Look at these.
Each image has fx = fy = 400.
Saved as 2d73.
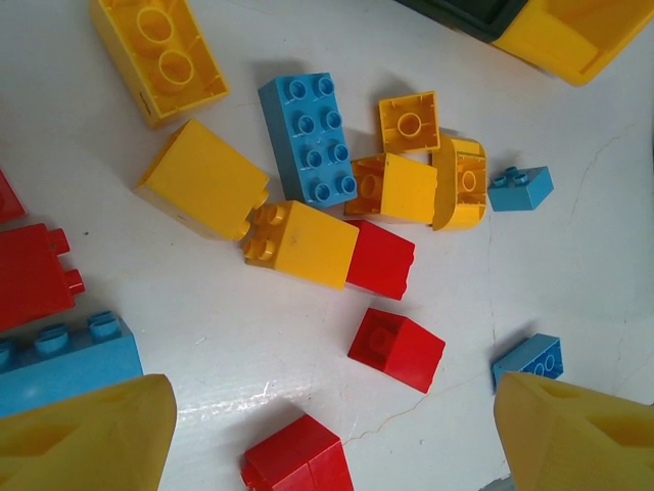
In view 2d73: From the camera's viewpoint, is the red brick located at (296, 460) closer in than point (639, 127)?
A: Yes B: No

A

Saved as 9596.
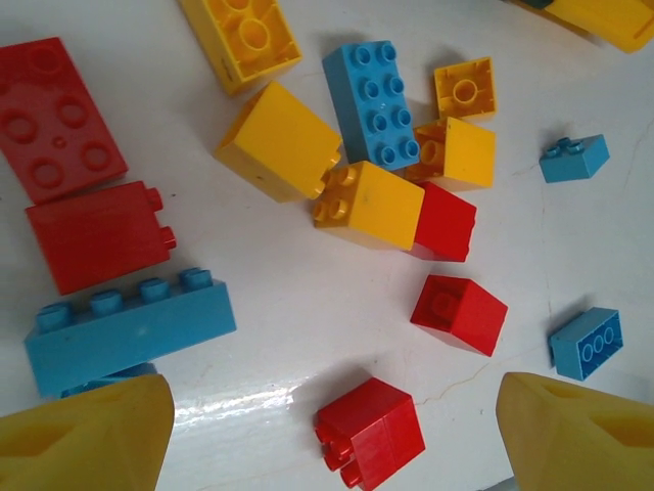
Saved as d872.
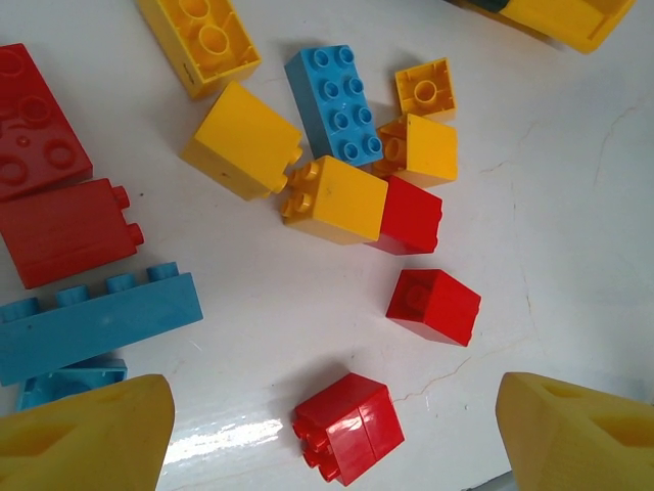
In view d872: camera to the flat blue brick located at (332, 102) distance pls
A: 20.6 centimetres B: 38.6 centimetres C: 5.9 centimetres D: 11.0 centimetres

A

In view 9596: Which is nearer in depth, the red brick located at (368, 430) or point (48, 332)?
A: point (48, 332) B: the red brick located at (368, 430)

A

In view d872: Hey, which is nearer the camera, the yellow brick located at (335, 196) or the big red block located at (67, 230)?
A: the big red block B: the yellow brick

A

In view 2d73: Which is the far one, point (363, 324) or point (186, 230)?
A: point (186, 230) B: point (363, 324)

B

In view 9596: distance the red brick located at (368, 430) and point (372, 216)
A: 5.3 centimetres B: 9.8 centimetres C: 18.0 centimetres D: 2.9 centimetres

B

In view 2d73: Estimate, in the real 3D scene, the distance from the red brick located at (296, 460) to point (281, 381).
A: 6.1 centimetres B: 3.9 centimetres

B

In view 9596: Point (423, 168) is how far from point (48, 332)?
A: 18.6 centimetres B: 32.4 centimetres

A

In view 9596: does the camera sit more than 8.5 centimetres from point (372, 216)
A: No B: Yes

B

